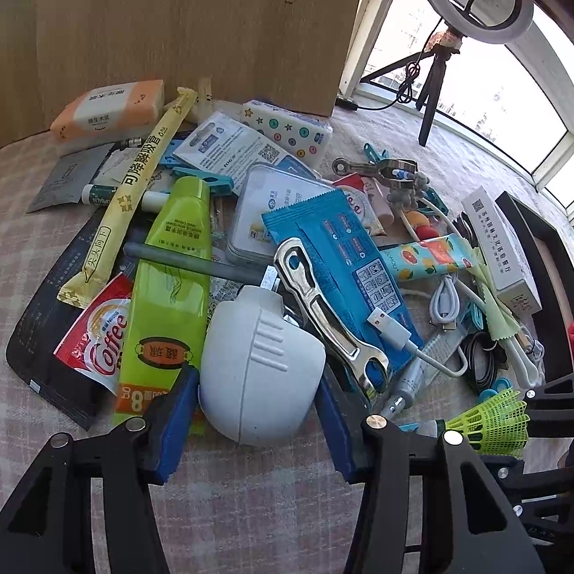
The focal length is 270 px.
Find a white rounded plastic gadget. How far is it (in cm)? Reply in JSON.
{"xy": [261, 367], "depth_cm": 9.7}
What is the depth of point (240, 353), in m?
0.10
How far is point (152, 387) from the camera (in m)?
0.12
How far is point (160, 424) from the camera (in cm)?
7.6
